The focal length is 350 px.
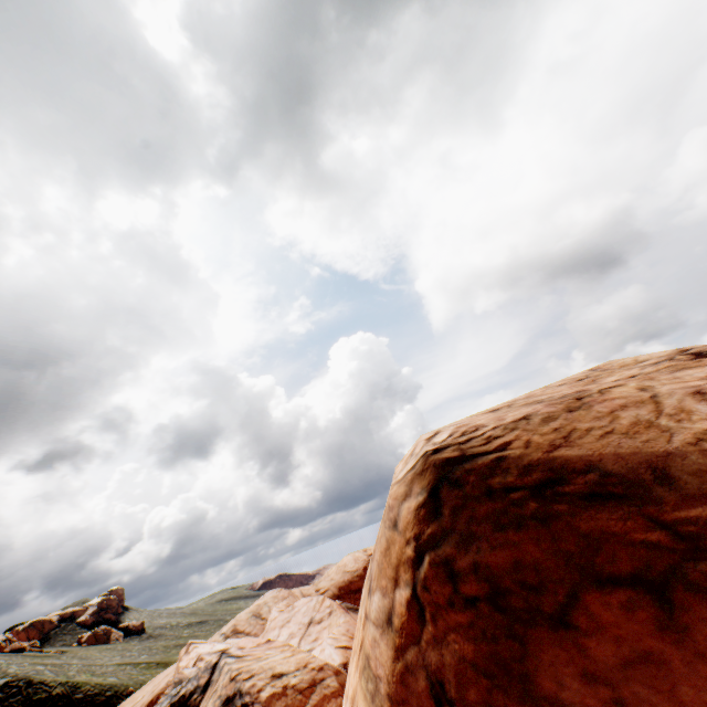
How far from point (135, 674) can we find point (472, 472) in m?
76.1

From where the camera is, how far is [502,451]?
4.94 m

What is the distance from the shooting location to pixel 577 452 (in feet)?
14.9

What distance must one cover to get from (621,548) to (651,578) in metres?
0.29

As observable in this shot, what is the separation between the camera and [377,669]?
4.83 metres

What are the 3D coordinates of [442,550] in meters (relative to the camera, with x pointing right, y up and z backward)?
(1.09, -2.41, -4.32)

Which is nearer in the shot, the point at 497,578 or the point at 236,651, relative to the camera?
the point at 497,578

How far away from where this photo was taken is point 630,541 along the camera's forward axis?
11.6ft

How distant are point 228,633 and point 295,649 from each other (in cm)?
1686

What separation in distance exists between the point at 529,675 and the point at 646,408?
4.15 metres

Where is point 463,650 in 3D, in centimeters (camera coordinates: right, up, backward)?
(120, -323, -385)

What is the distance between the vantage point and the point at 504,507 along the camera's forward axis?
14.0 feet

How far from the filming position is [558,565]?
3703 mm

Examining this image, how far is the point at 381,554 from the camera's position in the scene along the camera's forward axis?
17.4 feet

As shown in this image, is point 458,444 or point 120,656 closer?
point 458,444

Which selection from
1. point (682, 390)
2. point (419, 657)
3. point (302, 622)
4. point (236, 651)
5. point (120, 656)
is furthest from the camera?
point (120, 656)

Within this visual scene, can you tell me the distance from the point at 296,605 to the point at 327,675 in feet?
27.7

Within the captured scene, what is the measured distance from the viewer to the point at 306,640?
17328 mm

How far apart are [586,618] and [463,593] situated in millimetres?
1176

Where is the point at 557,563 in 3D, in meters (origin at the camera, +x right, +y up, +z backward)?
(2.14, -2.21, -3.71)

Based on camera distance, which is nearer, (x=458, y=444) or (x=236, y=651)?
(x=458, y=444)

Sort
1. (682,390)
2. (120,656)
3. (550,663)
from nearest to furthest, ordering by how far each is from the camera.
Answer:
(550,663)
(682,390)
(120,656)

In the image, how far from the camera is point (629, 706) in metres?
3.04
